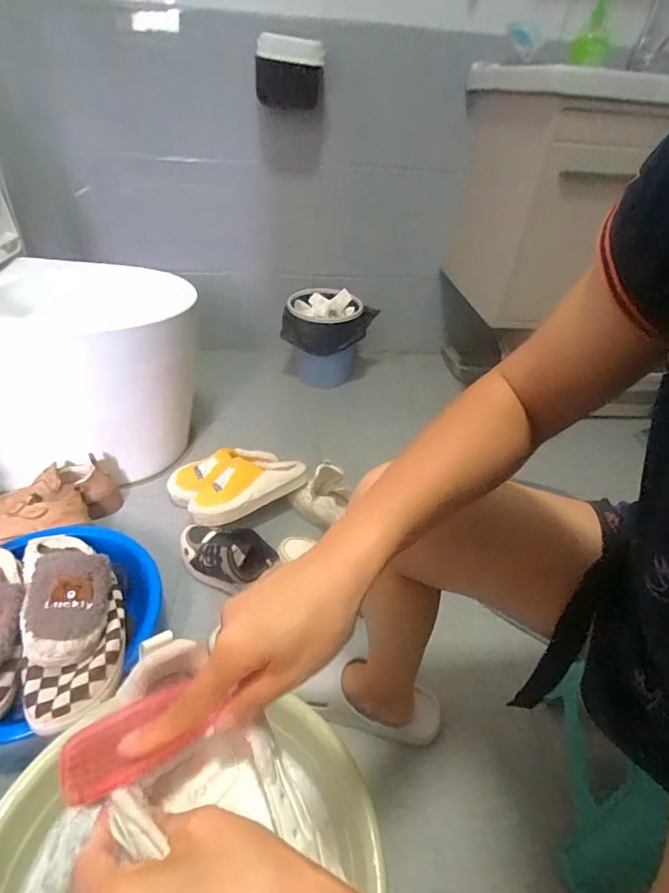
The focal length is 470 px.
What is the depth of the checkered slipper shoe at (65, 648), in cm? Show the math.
Opposite edges: (58, 535), (61, 732)
Actual size across the line of sight ≈ 28.0 cm
Size in pixels = sqrt((61 - 58)^2 + (732 - 535)^2) = 197 px
Distance = focal length * actual size / size in pixels = 470 * 28.0 / 197 = 66.8 cm
